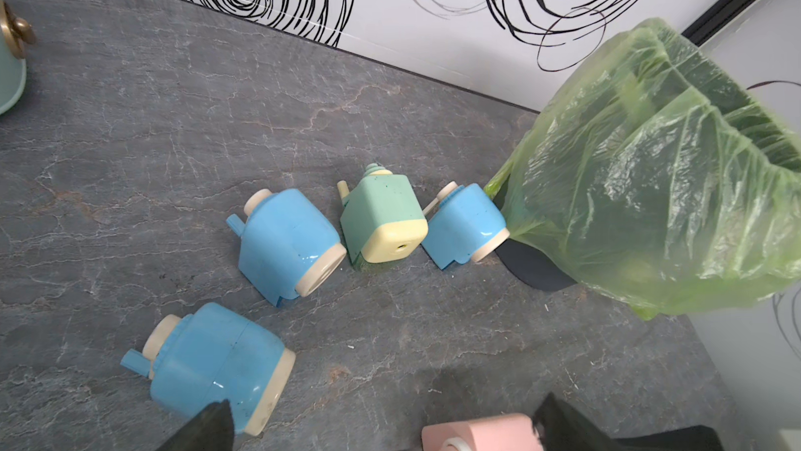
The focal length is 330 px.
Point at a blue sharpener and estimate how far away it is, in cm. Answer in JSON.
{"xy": [216, 364], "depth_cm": 18.2}
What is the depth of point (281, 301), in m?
0.290
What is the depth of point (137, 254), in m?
0.268
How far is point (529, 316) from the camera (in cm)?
41.3
